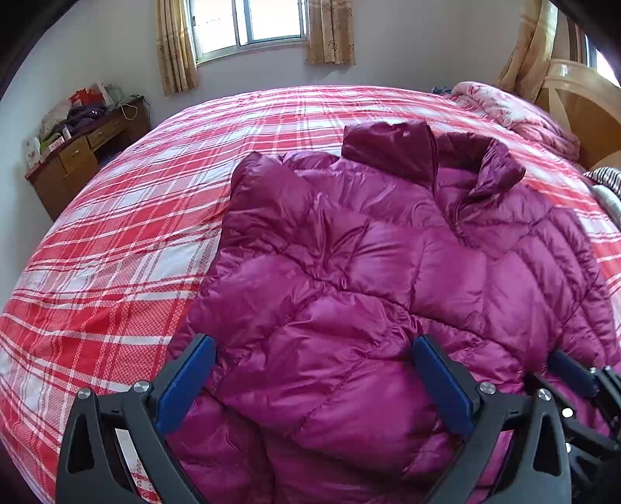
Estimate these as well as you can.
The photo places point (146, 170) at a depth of 36.5 centimetres.
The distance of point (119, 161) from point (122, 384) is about 66.8 centimetres.
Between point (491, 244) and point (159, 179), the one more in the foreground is point (491, 244).
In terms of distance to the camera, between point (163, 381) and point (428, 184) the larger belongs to point (428, 184).
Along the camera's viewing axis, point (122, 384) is 11.9 centimetres out.
